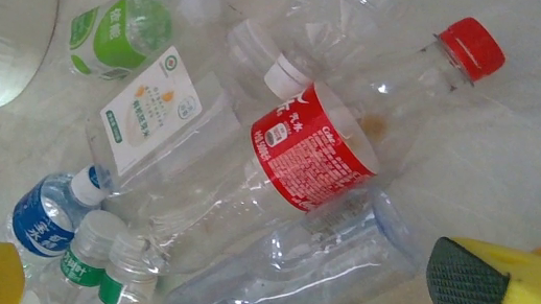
**Advance the TCP 10 cm along its approach direction: would it remain short of the white-labelled bottle located at (145, 111)?**
yes

**Please report the left/right offset of the blue-labelled bottle located at (46, 214) from the gripper. Reply in plain English.**
Lining my fingers up with the blue-labelled bottle located at (46, 214) takes a sideways move of 14.4 cm to the left.

**How deep is the crushed green-labelled bottle located at (109, 33) relative to the fingertips, in the gripper's pointing direction? Reply in plain English.**
Depth-wise, along the approach, the crushed green-labelled bottle located at (109, 33) lies in front of the fingers by 26.1 cm.

**Sideways distance, fingertips to the red-labelled bottle located at (312, 146)? Reply in plain English.**
The left/right gap between the gripper fingers and the red-labelled bottle located at (312, 146) measures 4.6 cm to the right.

